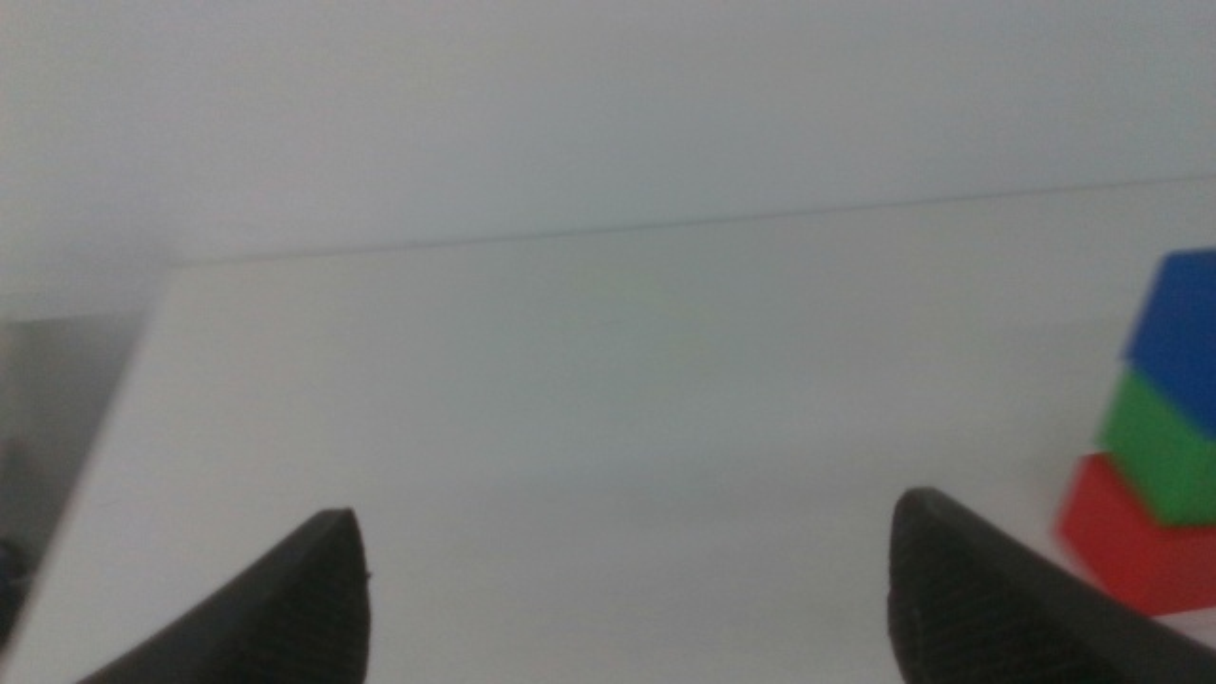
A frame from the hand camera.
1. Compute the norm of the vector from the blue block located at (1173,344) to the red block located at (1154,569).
Somewhere around 0.088 meters.
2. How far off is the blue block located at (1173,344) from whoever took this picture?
The depth is 0.317 meters.
